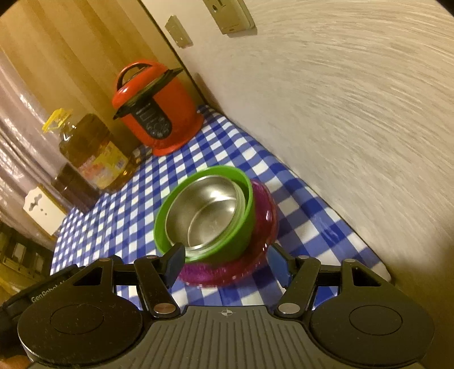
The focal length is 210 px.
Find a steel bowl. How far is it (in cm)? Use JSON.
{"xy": [202, 210], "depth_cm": 32.3}
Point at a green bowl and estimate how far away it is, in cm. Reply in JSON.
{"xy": [230, 247], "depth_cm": 23.2}
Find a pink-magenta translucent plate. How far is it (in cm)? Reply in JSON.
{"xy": [202, 274], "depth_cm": 27.8}
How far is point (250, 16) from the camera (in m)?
0.147
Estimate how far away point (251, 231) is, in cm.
25.2
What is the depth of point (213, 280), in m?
0.265
